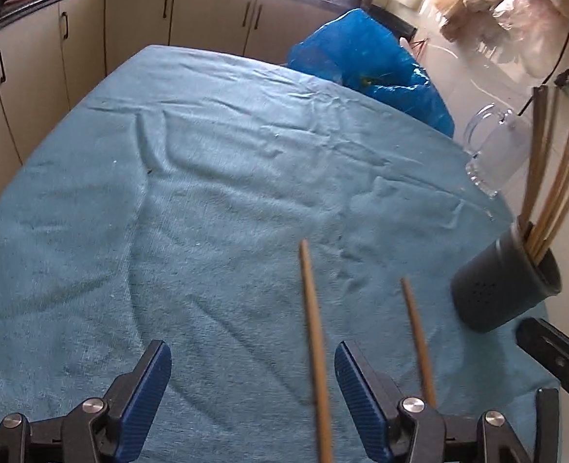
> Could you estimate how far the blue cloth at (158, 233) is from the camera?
8.1 inches
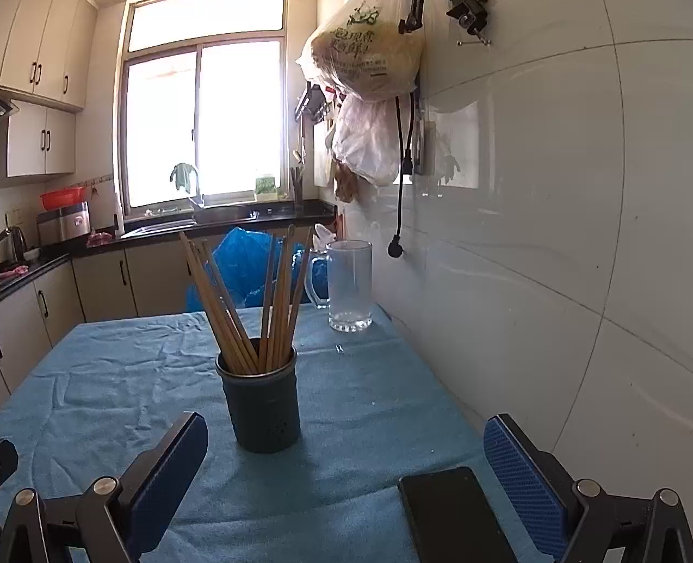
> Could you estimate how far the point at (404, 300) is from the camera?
33.3 inches
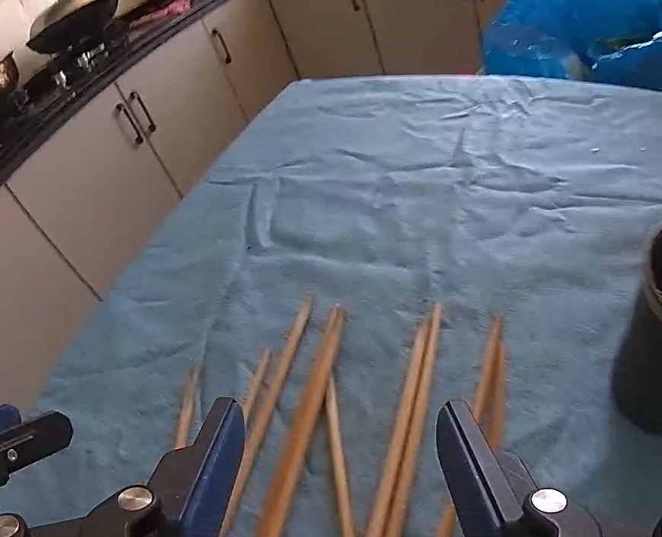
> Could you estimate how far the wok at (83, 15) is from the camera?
41.0 inches
